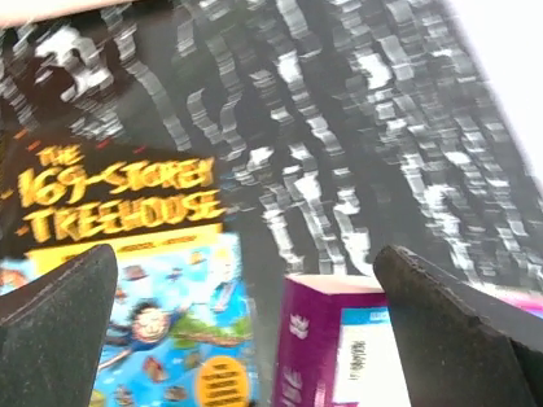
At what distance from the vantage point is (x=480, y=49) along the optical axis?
2.308 feet

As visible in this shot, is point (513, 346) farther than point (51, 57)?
No

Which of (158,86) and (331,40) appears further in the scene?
(331,40)

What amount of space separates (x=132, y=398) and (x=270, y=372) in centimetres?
10.0

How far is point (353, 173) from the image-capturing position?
1.423 feet

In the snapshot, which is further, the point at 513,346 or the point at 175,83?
the point at 175,83

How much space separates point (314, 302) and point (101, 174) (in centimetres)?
16.7

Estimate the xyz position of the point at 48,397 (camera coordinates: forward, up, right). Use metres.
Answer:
(0.101, -0.039, -0.045)

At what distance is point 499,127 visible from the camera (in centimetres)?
65.8

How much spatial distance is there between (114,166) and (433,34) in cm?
49.7

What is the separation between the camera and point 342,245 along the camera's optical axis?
0.396 meters

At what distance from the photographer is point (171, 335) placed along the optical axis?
0.263 metres

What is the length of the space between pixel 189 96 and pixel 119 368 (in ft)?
0.619

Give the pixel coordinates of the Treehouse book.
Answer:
(121, 309)

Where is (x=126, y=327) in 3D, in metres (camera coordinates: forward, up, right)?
(0.250, -0.061, -0.072)

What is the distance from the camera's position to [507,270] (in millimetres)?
543

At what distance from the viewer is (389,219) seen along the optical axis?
445 millimetres

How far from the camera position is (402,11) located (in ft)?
1.969
